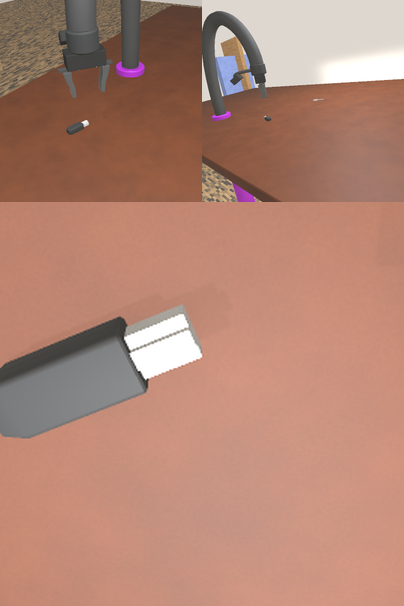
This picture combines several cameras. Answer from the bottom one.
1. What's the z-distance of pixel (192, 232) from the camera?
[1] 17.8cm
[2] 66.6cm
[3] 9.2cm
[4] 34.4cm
1
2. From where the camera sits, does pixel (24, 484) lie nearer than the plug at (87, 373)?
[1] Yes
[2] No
2
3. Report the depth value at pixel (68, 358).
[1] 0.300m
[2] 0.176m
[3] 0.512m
2
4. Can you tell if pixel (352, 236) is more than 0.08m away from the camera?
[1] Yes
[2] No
1
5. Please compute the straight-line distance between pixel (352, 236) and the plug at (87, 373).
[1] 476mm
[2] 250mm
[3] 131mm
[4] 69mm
4
